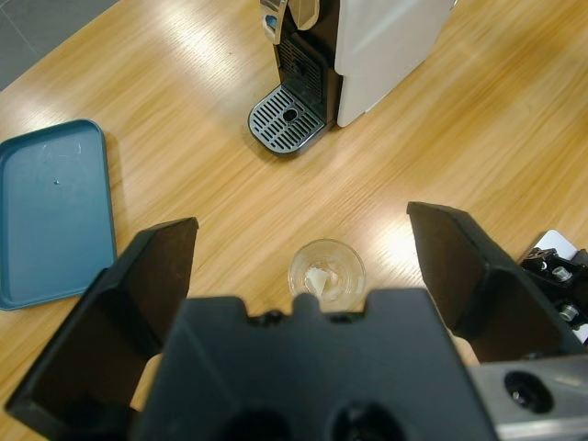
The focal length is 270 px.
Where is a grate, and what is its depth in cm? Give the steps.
Position in the image: (282, 123)
Opposite edges: (261, 101), (304, 144)
Size in pixels = sqrt((304 - 261)^2 + (144 - 101)^2) = 61 px
Real size: about 8.2 cm
Distance from the camera = focal length * real size / size in pixels = 270 * 8.2 / 61 = 36.3 cm
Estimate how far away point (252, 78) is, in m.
0.390
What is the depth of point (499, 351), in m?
0.075
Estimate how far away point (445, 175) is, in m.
0.355
